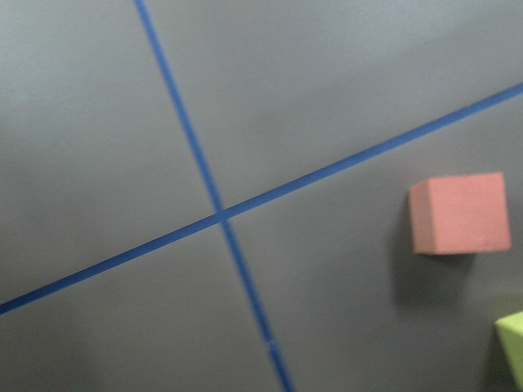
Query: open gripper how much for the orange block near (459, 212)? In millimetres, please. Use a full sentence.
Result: The real width of the orange block near (459, 212) is roughly 83 millimetres.
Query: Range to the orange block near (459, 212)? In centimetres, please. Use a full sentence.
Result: From the viewpoint of this photo, the orange block near (459, 212) is 31.5 centimetres away.
